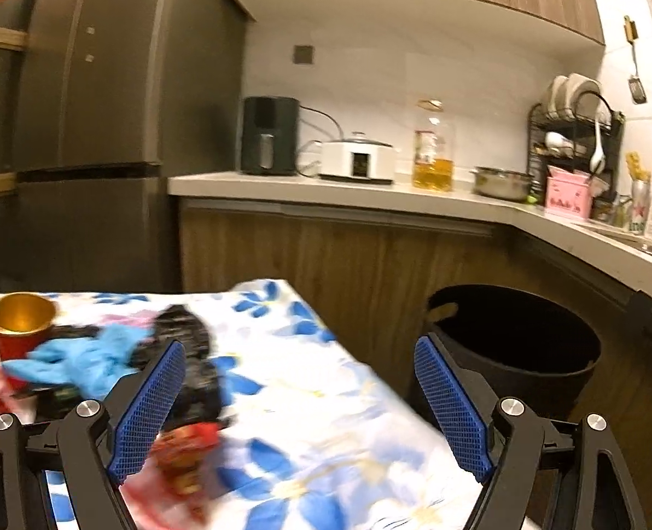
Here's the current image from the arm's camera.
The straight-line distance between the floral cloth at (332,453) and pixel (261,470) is 2.3 inches.
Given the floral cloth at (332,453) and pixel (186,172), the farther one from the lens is pixel (186,172).
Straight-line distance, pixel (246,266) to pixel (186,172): 14.7 inches.
